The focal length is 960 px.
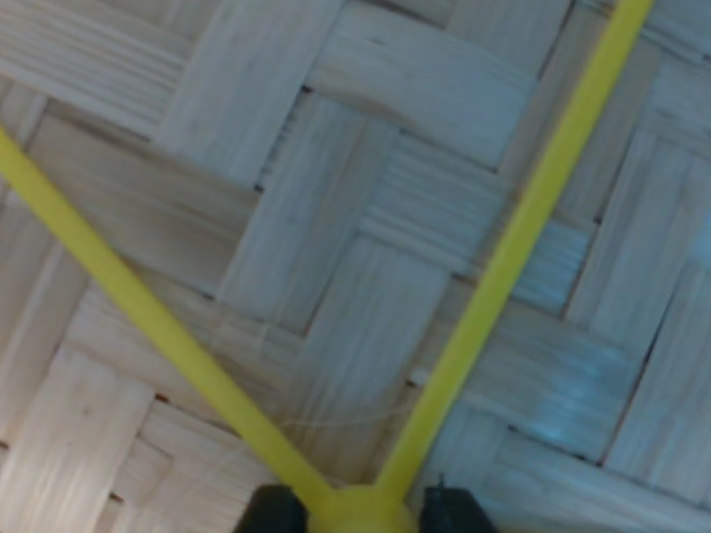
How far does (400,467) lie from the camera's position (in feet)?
0.443

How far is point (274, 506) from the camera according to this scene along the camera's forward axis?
0.105 meters

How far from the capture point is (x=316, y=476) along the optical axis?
133mm

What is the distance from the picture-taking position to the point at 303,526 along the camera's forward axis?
0.107 meters

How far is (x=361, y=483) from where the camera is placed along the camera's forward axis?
134 mm

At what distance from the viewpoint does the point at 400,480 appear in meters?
0.135
